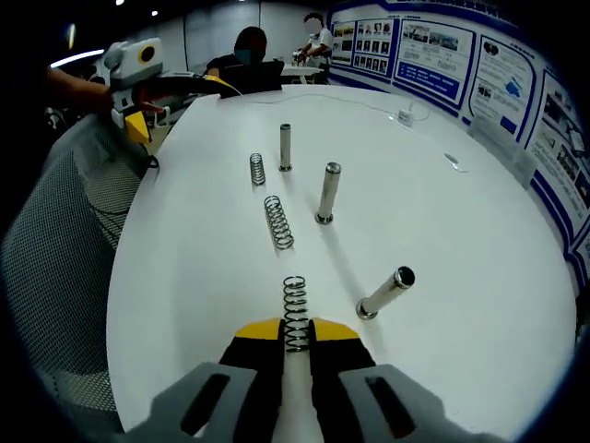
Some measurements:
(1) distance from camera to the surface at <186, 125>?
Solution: The surface at <186, 125> sits about 35.7 cm away.
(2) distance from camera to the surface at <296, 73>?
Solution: The surface at <296, 73> sits about 161.1 cm away.
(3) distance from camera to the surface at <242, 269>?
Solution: The surface at <242, 269> sits about 14.6 cm away.
